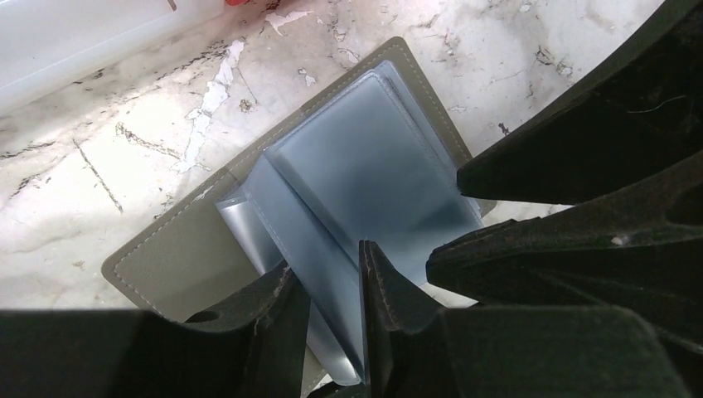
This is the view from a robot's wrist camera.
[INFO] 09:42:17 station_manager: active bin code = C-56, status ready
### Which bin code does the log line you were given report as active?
The active bin code is C-56.

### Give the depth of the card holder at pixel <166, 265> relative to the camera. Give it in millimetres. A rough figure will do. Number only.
155

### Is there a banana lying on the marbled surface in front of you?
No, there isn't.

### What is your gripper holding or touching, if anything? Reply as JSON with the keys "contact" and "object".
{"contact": true, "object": "clear plastic flap of a grey stitched holder"}

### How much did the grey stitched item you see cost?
Can't tell from the photo.

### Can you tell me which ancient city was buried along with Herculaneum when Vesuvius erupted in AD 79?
Pompeii

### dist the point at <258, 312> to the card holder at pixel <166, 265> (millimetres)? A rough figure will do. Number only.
101

